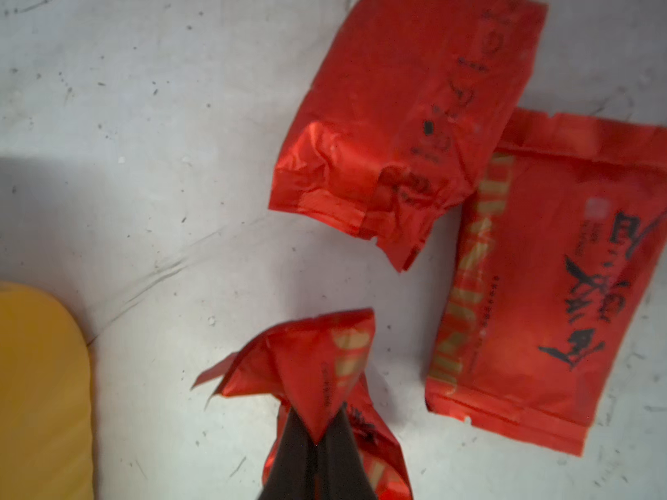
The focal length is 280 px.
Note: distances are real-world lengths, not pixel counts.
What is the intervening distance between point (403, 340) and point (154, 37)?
0.542 feet

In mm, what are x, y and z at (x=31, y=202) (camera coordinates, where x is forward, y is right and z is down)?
(134, -157, -23)

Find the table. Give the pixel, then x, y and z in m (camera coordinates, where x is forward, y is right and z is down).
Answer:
(91, 86), at (0.124, -0.116, -0.073)

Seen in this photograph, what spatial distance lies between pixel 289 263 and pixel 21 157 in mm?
151

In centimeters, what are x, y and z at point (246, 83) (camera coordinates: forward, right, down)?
(11.6, -3.7, -6.6)

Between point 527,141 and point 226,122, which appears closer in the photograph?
point 527,141

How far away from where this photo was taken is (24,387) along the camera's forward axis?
0.329 ft

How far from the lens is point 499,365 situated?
10.4 centimetres

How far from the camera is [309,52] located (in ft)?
0.368

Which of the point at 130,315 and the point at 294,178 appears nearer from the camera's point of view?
the point at 294,178

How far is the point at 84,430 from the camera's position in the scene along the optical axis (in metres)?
0.130

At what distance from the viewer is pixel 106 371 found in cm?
13.7

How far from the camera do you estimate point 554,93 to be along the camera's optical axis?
105 mm

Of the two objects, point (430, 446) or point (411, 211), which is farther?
point (430, 446)

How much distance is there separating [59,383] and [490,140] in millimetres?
186

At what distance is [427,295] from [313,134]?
7.3 centimetres

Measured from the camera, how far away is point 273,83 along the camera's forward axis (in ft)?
0.377

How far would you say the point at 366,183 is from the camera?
8.7 cm
